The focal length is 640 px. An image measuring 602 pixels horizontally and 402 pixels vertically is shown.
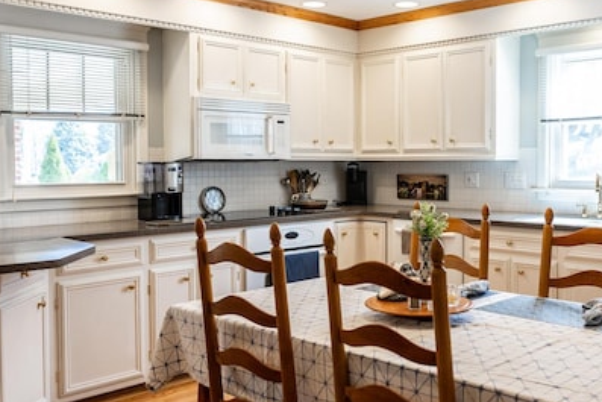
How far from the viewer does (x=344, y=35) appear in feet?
16.9

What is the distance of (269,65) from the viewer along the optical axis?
4.62 meters

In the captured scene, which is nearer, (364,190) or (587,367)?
(587,367)

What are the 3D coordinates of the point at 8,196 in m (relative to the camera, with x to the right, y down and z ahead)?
(-1.66, -0.03, 3.80)

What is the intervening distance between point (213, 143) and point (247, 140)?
29 cm

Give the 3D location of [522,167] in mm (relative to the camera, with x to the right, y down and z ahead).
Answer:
(1630, -246, 4602)

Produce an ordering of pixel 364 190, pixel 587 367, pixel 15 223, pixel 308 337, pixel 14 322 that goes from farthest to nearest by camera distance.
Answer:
pixel 364 190 → pixel 15 223 → pixel 14 322 → pixel 308 337 → pixel 587 367

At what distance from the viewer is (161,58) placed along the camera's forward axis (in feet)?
14.5

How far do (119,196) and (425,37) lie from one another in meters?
2.49

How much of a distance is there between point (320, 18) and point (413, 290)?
12.6 feet

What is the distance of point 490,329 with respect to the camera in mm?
1949

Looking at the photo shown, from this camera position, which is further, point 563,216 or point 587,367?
point 563,216

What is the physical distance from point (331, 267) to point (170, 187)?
2.80 m

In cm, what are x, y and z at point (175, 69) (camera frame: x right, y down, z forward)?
(-83, -87, 429)

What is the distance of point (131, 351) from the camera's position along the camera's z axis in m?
3.76

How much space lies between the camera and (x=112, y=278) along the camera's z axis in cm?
365

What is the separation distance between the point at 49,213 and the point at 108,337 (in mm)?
876

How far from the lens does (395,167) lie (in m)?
5.46

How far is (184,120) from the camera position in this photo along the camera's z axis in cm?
420

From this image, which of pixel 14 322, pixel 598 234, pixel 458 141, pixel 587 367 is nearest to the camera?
pixel 587 367

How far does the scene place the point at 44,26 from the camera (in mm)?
3910

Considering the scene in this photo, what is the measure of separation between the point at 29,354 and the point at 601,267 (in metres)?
3.03
